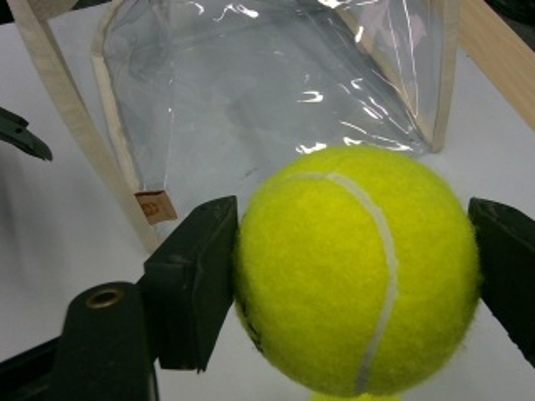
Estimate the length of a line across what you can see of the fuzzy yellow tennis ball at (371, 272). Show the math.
Actual span ≈ 5.8 cm
Edges: (234, 272), (478, 272)
Span in pixels = 478 - 234 = 244 px
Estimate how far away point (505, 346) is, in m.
0.247
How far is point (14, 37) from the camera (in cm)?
33.7
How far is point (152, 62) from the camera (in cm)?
33.6
